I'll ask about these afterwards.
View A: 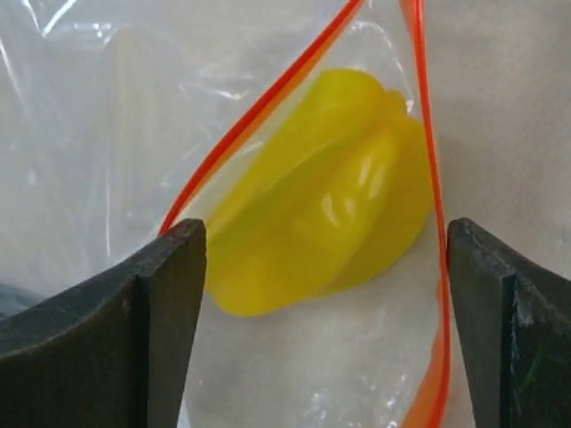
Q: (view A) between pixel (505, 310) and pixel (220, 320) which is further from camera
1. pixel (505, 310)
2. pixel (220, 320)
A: 2
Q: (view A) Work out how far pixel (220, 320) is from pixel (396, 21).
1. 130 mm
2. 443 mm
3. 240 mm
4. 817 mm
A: 1
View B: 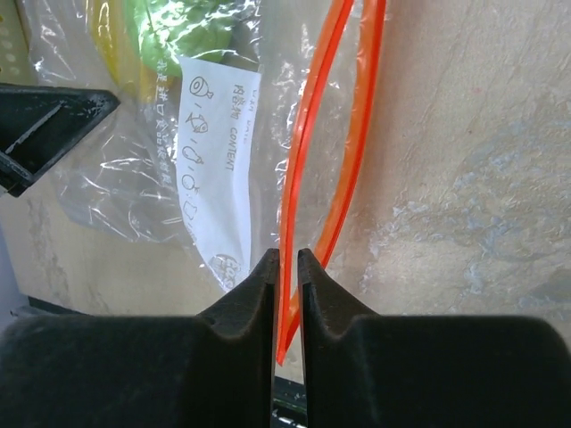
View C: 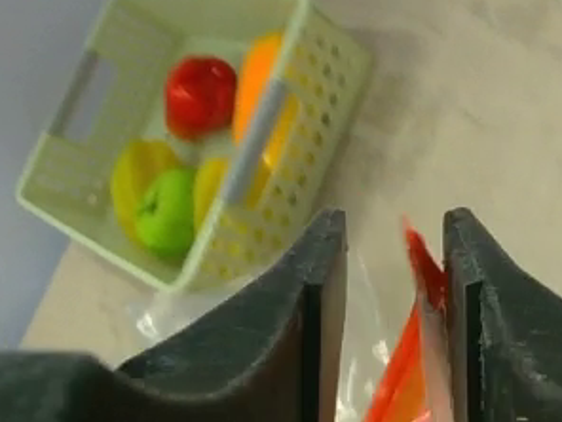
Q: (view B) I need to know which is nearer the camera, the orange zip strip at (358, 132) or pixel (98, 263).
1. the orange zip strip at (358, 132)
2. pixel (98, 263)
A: 1
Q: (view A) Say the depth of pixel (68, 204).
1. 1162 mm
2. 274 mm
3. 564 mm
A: 2
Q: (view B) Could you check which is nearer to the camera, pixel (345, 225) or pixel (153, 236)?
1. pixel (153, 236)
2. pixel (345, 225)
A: 2
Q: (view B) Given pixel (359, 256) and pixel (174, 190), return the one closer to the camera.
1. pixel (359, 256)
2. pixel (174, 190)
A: 1
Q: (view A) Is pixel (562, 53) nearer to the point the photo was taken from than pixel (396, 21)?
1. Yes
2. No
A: 1
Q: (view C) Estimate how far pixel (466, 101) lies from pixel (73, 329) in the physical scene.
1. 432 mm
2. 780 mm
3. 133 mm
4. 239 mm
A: 1
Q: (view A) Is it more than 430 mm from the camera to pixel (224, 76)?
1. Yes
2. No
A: 2
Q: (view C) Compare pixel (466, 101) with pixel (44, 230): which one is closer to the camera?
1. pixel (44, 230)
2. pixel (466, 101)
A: 2
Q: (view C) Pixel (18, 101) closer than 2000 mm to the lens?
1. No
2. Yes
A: 2
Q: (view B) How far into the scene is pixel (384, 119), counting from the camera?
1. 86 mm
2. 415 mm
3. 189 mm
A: 3
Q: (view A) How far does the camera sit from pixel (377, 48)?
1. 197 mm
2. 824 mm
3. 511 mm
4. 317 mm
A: 1
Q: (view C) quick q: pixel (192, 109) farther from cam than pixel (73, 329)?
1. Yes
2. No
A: 2
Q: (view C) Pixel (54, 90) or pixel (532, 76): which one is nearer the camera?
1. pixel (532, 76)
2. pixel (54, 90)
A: 1
